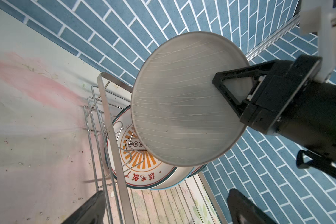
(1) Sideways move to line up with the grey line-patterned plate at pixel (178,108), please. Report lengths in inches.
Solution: 0.9 inches to the right
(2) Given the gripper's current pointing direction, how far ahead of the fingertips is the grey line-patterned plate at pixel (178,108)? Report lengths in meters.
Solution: 0.147 meters
